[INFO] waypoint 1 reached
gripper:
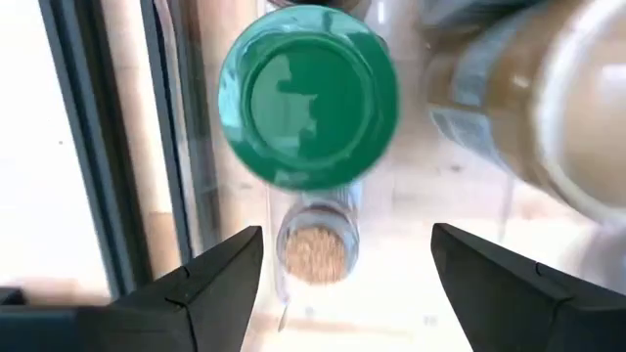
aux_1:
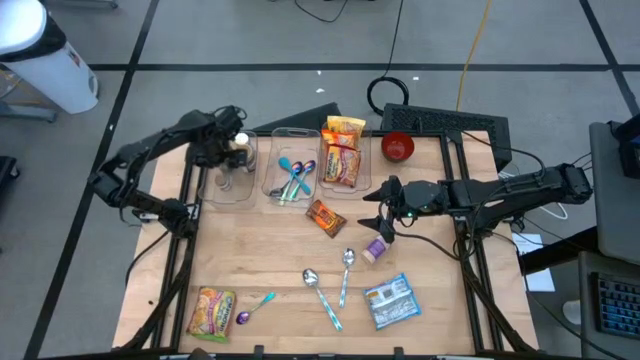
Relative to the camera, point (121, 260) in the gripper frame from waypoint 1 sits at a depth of 20.9 centimeters.
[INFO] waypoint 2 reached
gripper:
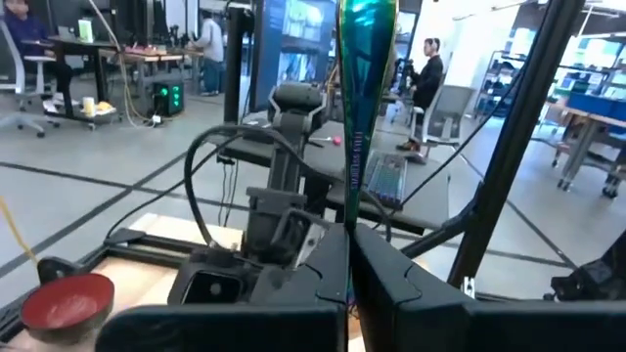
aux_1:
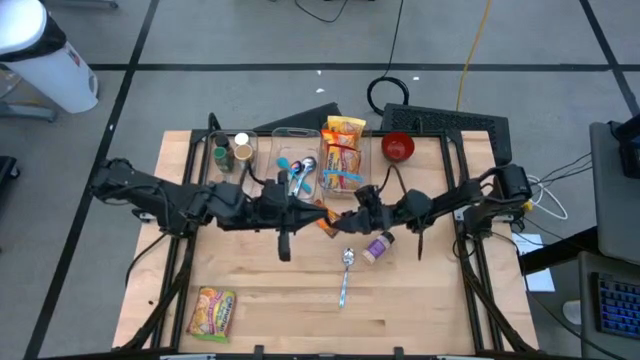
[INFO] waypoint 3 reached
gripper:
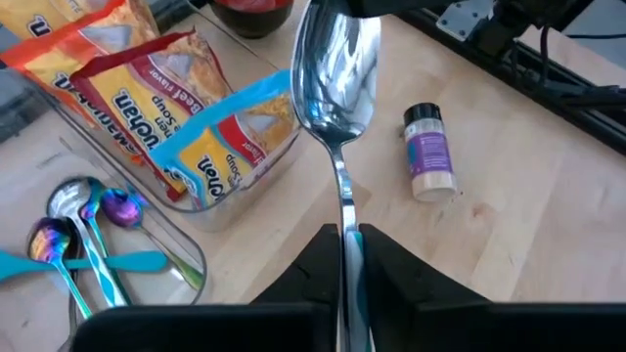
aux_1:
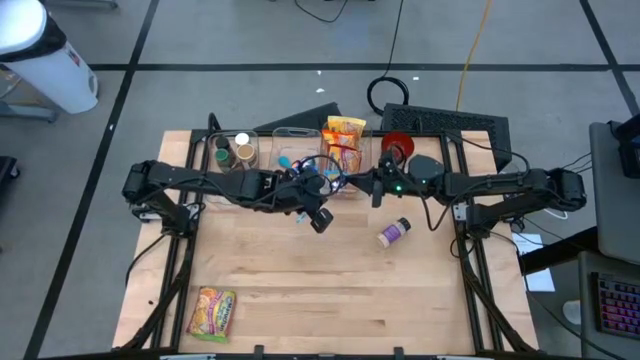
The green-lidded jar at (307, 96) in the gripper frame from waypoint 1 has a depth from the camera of 7.1 centimeters.
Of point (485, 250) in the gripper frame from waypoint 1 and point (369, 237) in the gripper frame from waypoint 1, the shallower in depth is point (485, 250) in the gripper frame from waypoint 1.
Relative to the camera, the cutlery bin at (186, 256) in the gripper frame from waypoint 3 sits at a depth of 31.2 centimeters.
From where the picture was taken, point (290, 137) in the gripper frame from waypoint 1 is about 7.5 centimeters away.
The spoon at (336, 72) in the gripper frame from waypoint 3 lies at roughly 11.2 centimeters from the camera.
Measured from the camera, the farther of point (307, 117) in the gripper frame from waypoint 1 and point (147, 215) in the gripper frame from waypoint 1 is point (147, 215) in the gripper frame from waypoint 1.
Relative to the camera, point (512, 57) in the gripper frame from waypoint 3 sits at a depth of 45.8 centimeters.
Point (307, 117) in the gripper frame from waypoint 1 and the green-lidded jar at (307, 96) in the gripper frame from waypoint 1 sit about 0.5 centimeters from each other.
